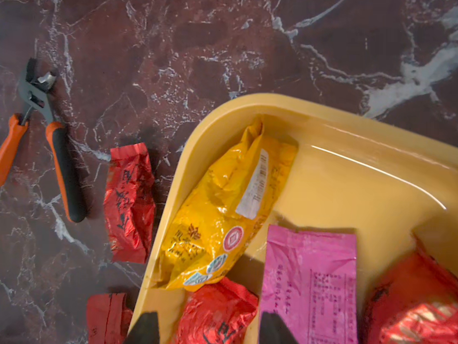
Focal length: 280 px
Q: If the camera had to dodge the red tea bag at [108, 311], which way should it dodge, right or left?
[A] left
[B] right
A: [B]
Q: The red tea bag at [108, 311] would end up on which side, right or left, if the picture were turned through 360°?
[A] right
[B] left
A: [B]
